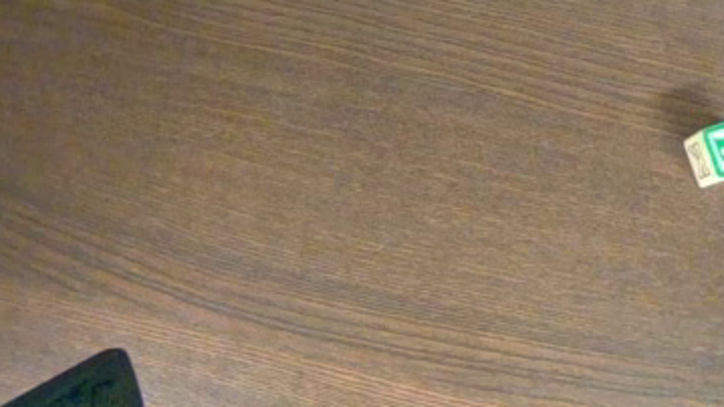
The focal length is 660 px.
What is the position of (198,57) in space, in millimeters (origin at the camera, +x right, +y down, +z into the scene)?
(-102, -94, 430)

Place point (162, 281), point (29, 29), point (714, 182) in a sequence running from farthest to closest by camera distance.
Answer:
point (29, 29), point (162, 281), point (714, 182)

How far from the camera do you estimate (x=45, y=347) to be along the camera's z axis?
41.9 cm

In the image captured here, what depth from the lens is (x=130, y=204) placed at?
0.423 m

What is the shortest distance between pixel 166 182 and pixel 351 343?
5.91 inches

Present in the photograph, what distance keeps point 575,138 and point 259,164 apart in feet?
0.636

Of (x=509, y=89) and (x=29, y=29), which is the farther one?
(x=29, y=29)

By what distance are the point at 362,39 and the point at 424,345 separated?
7.55 inches

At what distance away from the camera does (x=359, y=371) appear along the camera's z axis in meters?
0.387

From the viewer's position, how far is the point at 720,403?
0.351 meters

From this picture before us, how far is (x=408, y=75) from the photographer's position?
0.406 meters

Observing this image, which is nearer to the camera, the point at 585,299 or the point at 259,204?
the point at 585,299

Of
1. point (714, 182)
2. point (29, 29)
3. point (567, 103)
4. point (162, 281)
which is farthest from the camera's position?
point (29, 29)

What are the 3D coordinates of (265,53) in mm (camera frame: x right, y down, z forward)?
(-60, -96, 423)

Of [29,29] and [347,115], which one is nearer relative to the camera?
[347,115]

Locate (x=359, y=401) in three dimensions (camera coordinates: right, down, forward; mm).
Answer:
(0, 112, 385)

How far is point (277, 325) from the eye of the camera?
0.399 m

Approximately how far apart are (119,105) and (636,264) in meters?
0.332

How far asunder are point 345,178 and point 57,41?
8.29 inches

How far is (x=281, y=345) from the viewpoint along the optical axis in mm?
397

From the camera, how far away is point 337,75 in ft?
1.357

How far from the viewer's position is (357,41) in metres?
0.415

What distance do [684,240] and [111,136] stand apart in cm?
35.5
